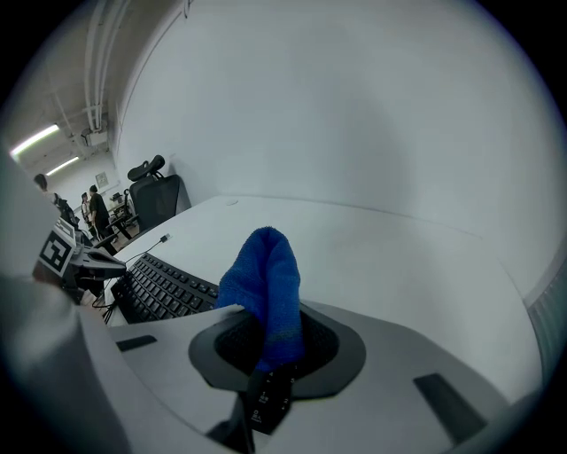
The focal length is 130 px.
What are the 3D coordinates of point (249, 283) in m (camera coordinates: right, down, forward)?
(-0.023, 0.036, 0.088)

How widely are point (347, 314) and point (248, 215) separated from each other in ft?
1.211

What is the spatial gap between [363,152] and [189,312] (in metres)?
0.486

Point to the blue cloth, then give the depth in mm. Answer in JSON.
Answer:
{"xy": [264, 276], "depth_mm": 96}

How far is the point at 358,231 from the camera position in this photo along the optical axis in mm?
273

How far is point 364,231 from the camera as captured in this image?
0.271 m

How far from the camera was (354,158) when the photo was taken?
0.315 metres

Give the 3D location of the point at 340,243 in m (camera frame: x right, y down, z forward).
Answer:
(0.114, 0.024, 0.248)

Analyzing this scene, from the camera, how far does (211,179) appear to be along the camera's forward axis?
0.635m

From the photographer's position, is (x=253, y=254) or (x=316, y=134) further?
(x=316, y=134)

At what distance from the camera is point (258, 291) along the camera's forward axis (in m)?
0.087

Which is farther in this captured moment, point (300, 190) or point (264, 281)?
point (300, 190)

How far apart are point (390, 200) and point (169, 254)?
602 millimetres

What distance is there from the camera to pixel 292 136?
368 millimetres

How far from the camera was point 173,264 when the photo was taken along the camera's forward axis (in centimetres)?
23.9

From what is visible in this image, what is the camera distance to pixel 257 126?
1.301 feet

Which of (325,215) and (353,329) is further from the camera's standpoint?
(325,215)

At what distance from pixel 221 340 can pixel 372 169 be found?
433 millimetres
